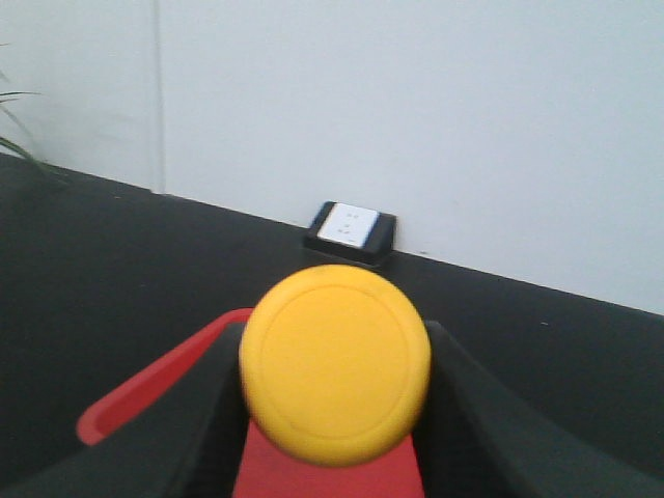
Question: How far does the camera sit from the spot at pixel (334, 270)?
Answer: 10.9 centimetres

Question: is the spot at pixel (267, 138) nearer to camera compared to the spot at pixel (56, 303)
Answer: Nope

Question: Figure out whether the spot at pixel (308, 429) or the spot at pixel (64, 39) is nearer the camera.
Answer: The spot at pixel (308, 429)

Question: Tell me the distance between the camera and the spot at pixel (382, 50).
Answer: 86.5 centimetres

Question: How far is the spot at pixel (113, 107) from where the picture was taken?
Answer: 120.3 centimetres

